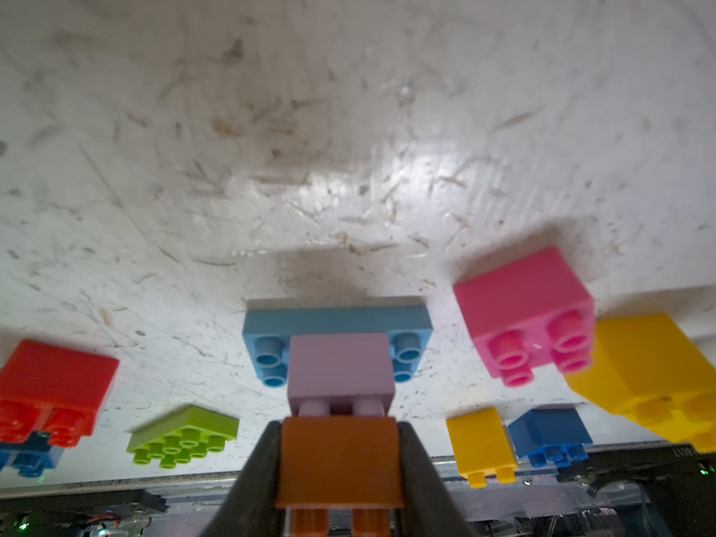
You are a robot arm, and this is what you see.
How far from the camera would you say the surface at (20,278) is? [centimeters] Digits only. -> 8.0
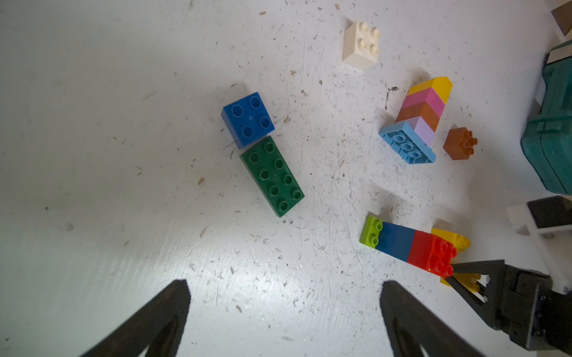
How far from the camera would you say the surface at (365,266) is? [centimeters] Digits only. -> 23.4
